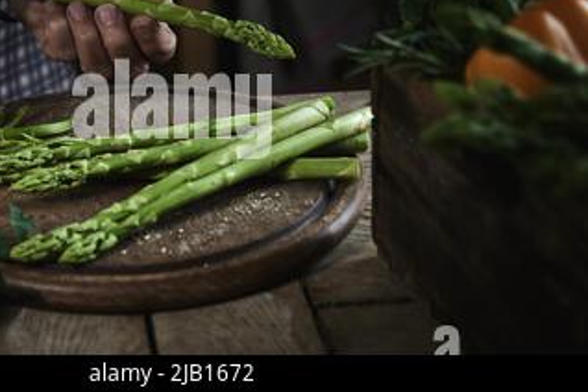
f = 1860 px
If I'm looking through this camera, how far away is the point at 446,243 in metres? Roughly is fine. Format: JSON
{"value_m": 0.99}
What's the depth to the single asparagus spear seen at 204,189 in metres? Roughly is fine. Format: JSON
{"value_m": 1.12}
Along the viewing direction, how far away is the point at 245,189 in metres? Roughly is fine. Format: JSON
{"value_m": 1.16}
Which one is less deep in the scene, the point at 548,97 or the round wooden cutting board? Format: JSON
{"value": "point at 548,97"}
distance from camera to the bunch of asparagus in metres? Roughly is fine. Format: JSON
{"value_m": 1.16}
Give me the range from the camera to the green asparagus stalk seen at 80,150. (Unit: metres) Roughly is fine. Format: JSON
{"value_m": 1.17}
Can you tell how far the point at 355,307 is from the camera in metres? Roughly is fine. Format: JSON
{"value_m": 1.05}
